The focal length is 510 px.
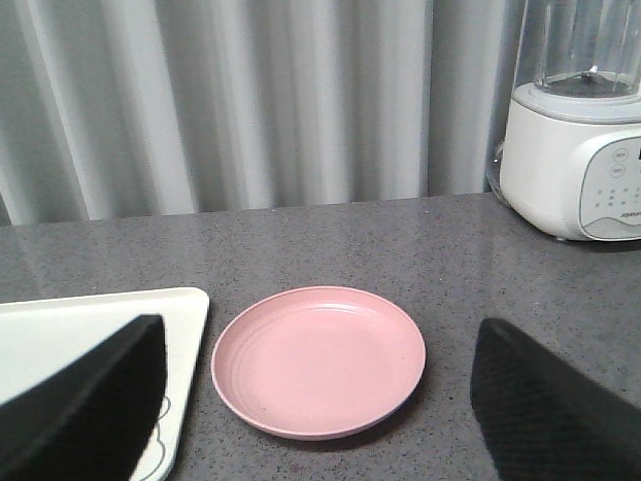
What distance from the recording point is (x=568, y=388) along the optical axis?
88mm

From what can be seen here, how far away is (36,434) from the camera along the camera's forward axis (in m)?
0.070

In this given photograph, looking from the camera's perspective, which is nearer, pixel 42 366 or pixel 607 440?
pixel 607 440

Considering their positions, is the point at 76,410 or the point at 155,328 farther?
the point at 155,328

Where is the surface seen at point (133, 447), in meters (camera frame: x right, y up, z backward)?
(-0.037, -0.041, -0.104)

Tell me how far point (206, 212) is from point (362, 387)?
1.522ft

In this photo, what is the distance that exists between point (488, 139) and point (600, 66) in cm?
18.3

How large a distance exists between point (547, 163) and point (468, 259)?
149mm

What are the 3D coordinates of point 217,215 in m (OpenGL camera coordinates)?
(-0.161, 0.039, -0.810)

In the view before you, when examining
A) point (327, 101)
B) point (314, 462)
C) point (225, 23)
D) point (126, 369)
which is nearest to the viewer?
point (126, 369)

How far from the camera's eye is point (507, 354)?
0.342ft

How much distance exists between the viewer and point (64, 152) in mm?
802

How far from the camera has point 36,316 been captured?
58.7 centimetres

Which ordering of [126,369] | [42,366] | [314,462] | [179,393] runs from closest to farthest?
[126,369] < [314,462] < [179,393] < [42,366]

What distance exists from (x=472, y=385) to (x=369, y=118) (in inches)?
27.75

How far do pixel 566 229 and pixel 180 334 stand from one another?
0.472m

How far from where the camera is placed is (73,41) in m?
0.711

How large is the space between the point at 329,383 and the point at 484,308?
0.661ft

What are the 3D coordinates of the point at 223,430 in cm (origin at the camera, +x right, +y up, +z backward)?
(-8.1, -15.9, -43.7)

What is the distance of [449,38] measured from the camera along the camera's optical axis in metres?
0.749

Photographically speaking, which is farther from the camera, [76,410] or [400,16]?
[400,16]

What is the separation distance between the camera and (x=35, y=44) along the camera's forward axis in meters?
0.708

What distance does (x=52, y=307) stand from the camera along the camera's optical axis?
1.972 feet
